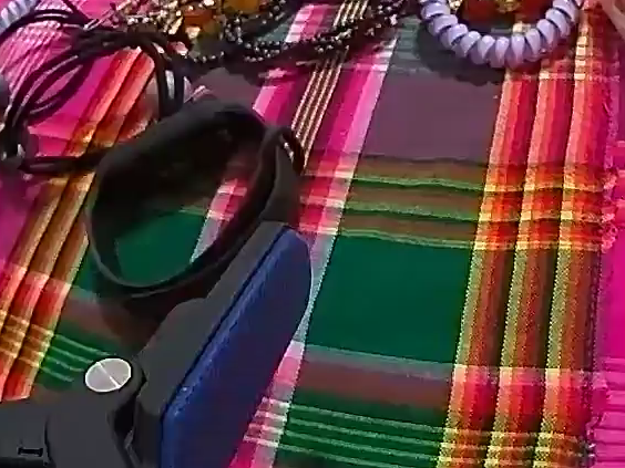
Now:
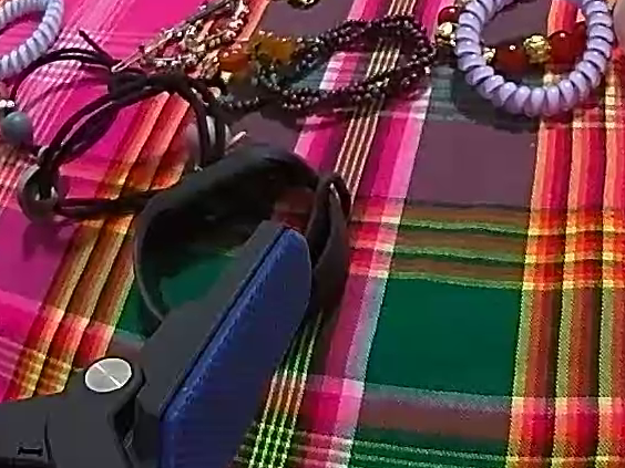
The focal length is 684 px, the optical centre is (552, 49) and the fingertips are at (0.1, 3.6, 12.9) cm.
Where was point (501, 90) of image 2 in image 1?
[464, 39]
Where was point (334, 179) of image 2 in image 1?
[284, 132]
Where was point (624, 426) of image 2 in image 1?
[571, 401]
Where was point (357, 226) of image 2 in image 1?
[309, 181]
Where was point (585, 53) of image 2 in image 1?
[555, 1]
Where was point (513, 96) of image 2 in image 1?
[476, 46]
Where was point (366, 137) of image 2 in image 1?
[326, 90]
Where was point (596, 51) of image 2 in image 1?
out of view
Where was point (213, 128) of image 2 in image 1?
[172, 83]
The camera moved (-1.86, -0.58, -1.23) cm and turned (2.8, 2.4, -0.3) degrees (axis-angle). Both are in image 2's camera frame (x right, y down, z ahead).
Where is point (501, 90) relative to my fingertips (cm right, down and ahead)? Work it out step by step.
Match in image 1: (464, 39)
Lens distortion: small
Corrected for the turn = (464, 39) rotated by (-2.8, -2.4, 0.3) degrees = (435, 72)
Parallax in x = 435 - 501 = -66 px
Pixels from centre = 435 - 552 = -117 px
Depth = (focal length * move right - pixels from centre * move ahead) / parallax = (684 * (-1.86) - (-117) * (-1.23)) / (-66) = (-1272.24 - 143.91) / (-66) = -1416.15 / (-66) = 21.5 cm
Right of the camera = (x - centre x) * depth / focal length = (501 - 552) * 21.5 / 684 = -1.6 cm
Down from the camera = (y - centre y) * depth / focal length = (90 - 49) * 21.5 / 684 = 1.3 cm
Offset = (right, down, depth) - fingertips = (-1.6, 1.3, 21.5) - (0.1, 3.6, 12.9) = (-1.7, -2.3, 8.6) cm
Would the fingertips close on that exact spot? no
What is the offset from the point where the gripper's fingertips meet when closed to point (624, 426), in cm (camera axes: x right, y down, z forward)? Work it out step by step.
Match in image 1: (571, 401)
Lens distortion: too large to triangulate
Depth by eye ≈ 14.4 cm
Right of the camera ≈ 1.7 cm
Down from the camera ≈ 9.0 cm
Offset = (right, down, depth) - fingertips = (1.7, 9.0, 14.4) - (0.1, 3.6, 12.9) = (1.6, 5.4, 1.5) cm
Would the fingertips close on that exact spot? no
